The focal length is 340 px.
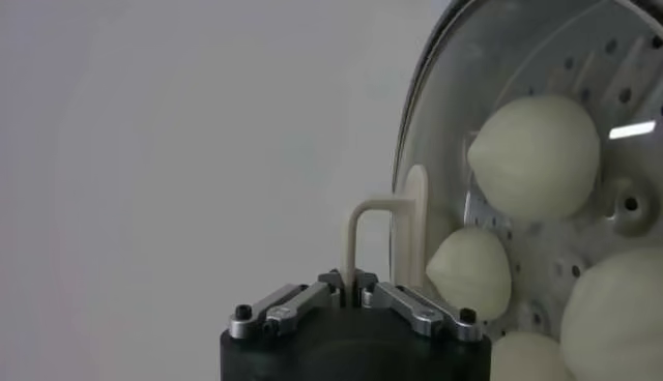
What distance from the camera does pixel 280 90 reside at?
0.492 m

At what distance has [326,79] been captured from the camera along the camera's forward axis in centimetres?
49.6

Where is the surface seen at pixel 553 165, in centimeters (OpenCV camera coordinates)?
(11.4, -1.4, 17.5)

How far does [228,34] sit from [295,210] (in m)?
0.270

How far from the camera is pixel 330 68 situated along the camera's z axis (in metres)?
0.496

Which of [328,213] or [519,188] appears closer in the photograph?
[519,188]

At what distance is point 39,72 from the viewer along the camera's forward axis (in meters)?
0.464

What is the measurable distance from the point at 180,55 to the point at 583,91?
0.476 m

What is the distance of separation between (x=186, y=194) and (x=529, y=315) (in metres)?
0.441

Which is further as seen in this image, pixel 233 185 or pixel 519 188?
pixel 233 185

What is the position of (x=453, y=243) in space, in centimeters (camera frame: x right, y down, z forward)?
(9.8, 4.2, 27.8)

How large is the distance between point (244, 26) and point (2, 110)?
1.150ft

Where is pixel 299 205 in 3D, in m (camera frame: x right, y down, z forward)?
(-0.050, 0.020, 0.512)

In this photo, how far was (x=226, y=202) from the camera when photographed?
50.4 cm

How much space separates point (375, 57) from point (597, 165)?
37.9 cm

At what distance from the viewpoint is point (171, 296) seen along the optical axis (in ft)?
1.653

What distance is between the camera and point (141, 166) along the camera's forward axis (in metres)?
0.480

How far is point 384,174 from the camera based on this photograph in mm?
506

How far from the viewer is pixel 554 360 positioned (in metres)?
0.187

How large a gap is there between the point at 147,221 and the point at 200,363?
227 millimetres

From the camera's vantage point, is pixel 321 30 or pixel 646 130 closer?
pixel 646 130
